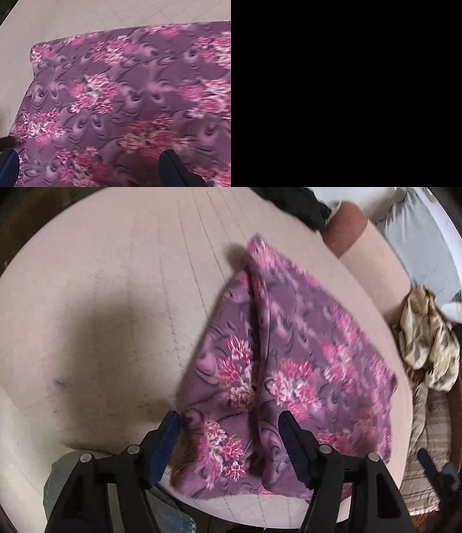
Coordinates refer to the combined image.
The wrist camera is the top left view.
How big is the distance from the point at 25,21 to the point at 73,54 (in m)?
0.408

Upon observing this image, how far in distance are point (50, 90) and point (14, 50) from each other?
327mm

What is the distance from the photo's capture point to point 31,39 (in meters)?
0.575

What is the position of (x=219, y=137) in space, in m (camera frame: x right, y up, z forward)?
(0.102, -0.043, 0.195)

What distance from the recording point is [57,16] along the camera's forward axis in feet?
1.883

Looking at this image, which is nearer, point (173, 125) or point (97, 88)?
point (173, 125)

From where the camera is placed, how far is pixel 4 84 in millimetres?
508

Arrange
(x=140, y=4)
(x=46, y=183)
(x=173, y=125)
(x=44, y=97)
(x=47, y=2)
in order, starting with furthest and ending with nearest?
(x=47, y=2) > (x=140, y=4) > (x=44, y=97) > (x=46, y=183) > (x=173, y=125)

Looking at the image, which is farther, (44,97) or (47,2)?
(47,2)

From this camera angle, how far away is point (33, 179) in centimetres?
29.0

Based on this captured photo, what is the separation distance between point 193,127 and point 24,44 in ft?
1.725

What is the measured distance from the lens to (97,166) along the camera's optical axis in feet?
0.818

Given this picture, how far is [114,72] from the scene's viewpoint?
0.313 m

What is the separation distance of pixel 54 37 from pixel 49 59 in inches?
5.68

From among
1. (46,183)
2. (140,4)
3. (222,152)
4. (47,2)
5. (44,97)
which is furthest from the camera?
(47,2)

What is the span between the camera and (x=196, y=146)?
0.654ft

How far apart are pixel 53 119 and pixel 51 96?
0.045 metres

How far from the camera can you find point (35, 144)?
1.020 ft

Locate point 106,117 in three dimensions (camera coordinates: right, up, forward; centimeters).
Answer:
(-1.1, -3.0, 27.7)

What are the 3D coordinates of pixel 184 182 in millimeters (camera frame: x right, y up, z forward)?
(31, -39, 88)

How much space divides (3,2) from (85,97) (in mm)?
1055

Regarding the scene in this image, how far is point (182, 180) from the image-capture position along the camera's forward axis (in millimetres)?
90
